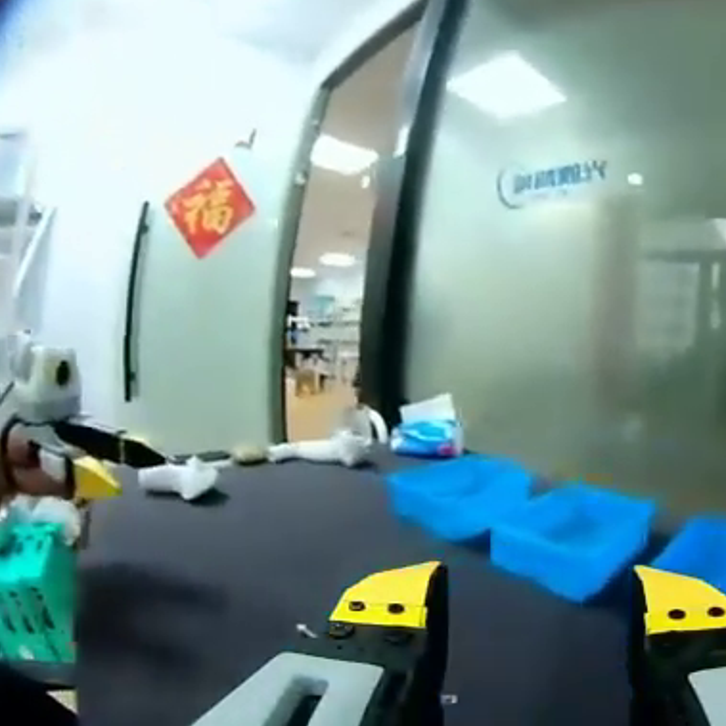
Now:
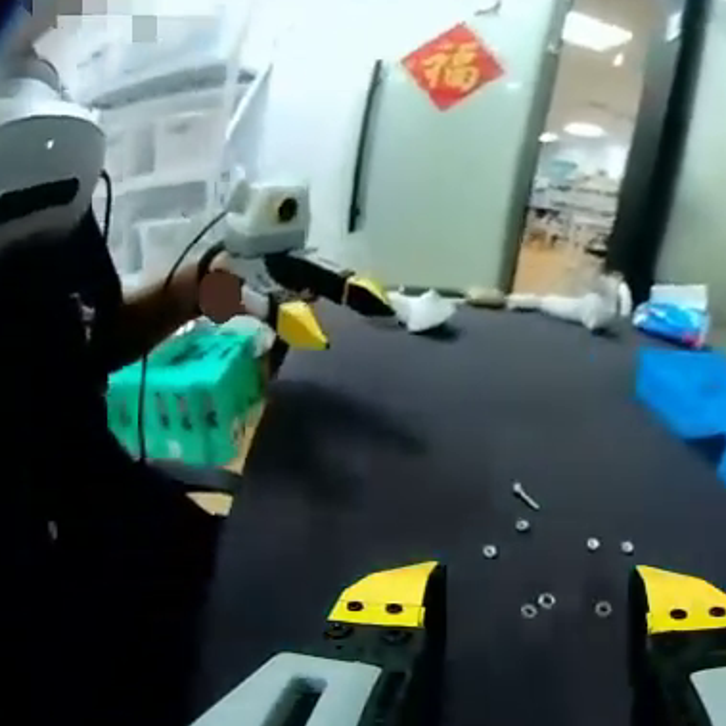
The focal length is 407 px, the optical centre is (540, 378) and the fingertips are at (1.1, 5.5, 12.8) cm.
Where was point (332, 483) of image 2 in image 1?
[156, 651]
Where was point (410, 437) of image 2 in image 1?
[210, 600]
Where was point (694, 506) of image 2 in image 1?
[475, 601]
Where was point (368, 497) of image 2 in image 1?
[189, 657]
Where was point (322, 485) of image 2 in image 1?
[150, 653]
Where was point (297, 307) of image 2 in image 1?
[88, 461]
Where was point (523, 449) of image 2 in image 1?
[309, 590]
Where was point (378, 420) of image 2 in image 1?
[175, 591]
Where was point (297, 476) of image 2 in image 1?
[128, 647]
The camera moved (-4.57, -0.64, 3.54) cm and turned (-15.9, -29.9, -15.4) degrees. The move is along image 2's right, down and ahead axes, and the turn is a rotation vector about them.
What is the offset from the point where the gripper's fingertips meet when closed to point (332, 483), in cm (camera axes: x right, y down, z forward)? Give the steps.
Match in image 1: (156, 651)
Lens distortion: too large to triangulate
Depth by eye ≈ 25.9 cm
Right of the camera ≈ -15.0 cm
Down from the camera ≈ 7.6 cm
From the fingertips = (right, down, depth) − fingertips = (-15.0, 7.6, 25.9) − (1.1, 5.5, 12.8) = (-16.1, 2.1, 13.1) cm
Between the fingers? no
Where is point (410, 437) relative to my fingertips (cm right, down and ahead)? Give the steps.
Match in image 1: (210, 600)
Lens distortion: too large to triangulate
Depth by eye ≈ 33.0 cm
Right of the camera ≈ -11.0 cm
Down from the camera ≈ 5.0 cm
From the fingertips = (right, down, depth) − fingertips = (-11.0, 5.0, 33.0) − (1.1, 5.5, 12.8) = (-12.1, -0.5, 20.2) cm
Between the fingers? no
